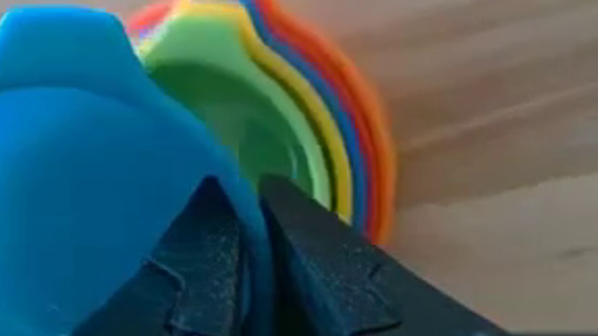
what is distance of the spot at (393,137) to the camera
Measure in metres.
0.204 m

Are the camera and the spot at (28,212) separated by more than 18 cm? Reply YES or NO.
NO

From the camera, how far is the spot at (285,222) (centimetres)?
8.8 cm

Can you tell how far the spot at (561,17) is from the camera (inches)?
7.4 in

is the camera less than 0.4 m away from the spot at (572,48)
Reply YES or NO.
YES

